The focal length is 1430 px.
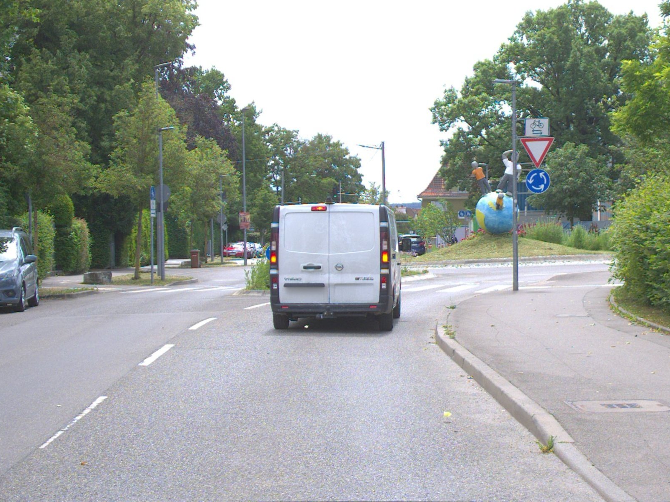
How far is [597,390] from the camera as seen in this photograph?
498 inches

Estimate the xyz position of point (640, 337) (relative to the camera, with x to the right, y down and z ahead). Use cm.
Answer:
(398, 113, 1867)

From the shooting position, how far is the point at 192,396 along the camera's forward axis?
1325 centimetres

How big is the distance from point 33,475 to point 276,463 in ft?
5.14

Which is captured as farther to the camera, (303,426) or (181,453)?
(303,426)

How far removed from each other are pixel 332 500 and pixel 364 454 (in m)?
1.78

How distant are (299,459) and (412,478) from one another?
1.00m

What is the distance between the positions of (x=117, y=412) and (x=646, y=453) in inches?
187

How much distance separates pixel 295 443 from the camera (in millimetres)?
10419

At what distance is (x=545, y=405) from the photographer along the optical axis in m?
11.7

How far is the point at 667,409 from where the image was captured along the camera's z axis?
11157 millimetres

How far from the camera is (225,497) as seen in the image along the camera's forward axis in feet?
27.1

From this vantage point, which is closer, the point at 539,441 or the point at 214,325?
the point at 539,441

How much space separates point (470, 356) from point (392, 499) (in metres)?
8.39

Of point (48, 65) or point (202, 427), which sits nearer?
point (202, 427)

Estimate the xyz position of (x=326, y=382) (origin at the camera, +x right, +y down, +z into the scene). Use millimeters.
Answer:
(-87, 1335, 14614)

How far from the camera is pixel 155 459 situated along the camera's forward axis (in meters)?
9.63

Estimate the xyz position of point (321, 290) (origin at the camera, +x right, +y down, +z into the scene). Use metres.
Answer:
(-0.19, 0.57, 20.95)

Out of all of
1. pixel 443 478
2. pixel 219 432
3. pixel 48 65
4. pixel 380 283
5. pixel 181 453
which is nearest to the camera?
pixel 443 478

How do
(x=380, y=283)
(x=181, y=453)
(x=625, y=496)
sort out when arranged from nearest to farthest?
(x=625, y=496)
(x=181, y=453)
(x=380, y=283)

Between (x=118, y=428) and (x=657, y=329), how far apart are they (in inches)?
431

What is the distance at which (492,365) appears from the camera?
15.1 metres

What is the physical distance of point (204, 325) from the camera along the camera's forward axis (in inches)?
910
